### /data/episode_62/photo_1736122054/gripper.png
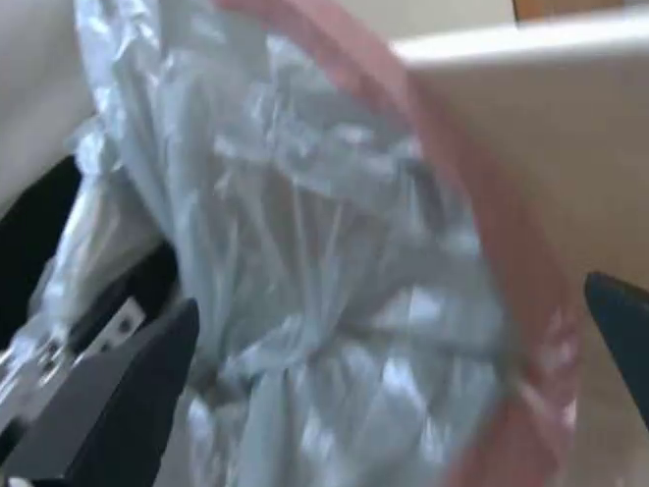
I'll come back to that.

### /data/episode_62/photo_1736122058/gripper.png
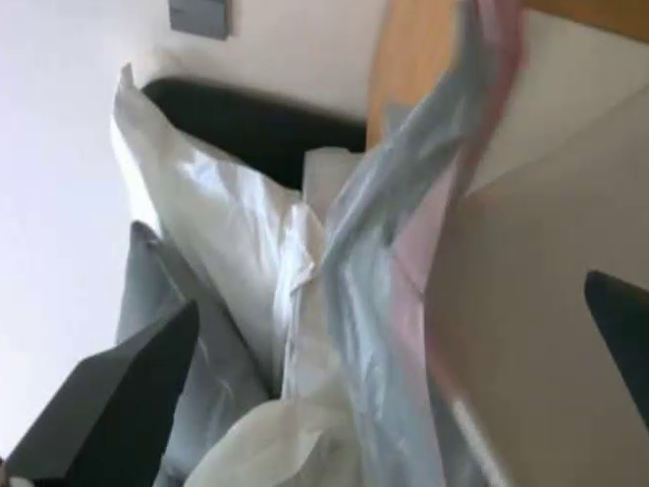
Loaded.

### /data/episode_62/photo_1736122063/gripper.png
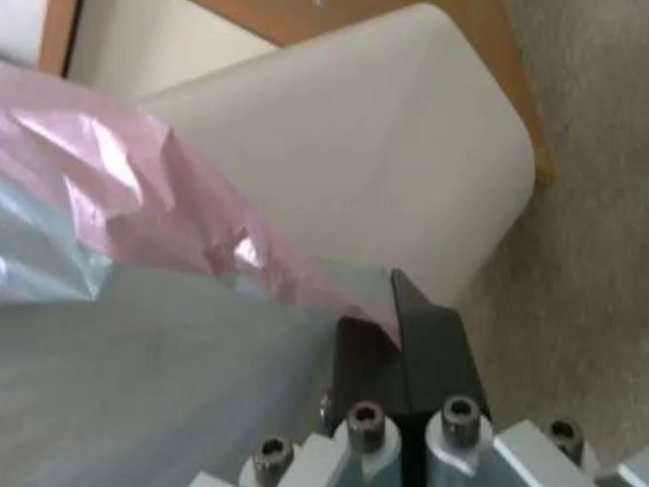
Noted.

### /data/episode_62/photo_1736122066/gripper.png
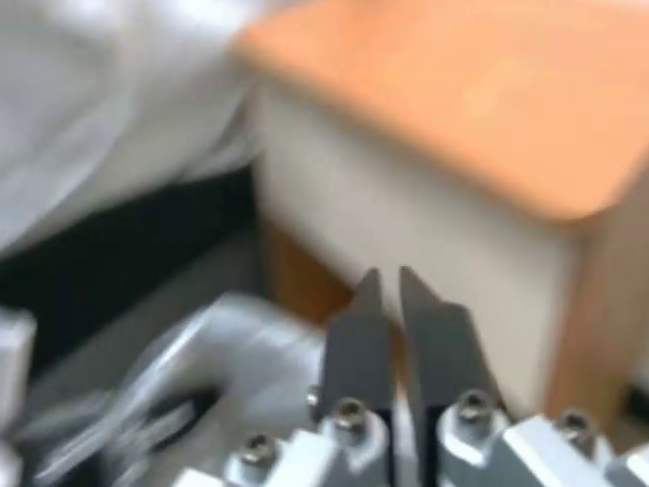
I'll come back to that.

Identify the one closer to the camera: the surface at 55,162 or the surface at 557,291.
the surface at 557,291

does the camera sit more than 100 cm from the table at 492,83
no

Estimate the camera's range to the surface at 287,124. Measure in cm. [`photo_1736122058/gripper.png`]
84.3 cm

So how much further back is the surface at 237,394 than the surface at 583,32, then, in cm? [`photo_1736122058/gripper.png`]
40.2 cm

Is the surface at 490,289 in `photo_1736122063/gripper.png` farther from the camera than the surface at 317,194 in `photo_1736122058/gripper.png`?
no

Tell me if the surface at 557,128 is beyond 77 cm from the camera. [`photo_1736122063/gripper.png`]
no

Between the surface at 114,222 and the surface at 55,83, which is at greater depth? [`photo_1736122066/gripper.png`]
the surface at 114,222

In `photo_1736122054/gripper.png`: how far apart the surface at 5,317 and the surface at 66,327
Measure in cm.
32.3 cm

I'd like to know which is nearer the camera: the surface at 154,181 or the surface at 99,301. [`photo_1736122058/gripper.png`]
the surface at 154,181

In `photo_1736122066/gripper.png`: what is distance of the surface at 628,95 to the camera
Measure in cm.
36.9 cm

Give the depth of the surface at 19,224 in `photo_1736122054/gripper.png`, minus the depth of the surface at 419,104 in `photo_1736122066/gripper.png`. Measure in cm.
6.6 cm

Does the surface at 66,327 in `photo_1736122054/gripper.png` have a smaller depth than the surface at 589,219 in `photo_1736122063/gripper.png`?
yes

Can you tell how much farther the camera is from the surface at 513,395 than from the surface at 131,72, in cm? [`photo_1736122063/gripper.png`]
17.1 cm

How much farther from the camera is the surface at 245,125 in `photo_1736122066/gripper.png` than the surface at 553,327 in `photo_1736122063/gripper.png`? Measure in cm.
15.8 cm

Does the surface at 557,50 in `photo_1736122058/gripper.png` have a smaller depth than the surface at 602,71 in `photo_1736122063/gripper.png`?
yes

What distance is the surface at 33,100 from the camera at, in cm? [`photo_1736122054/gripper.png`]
45.7 cm

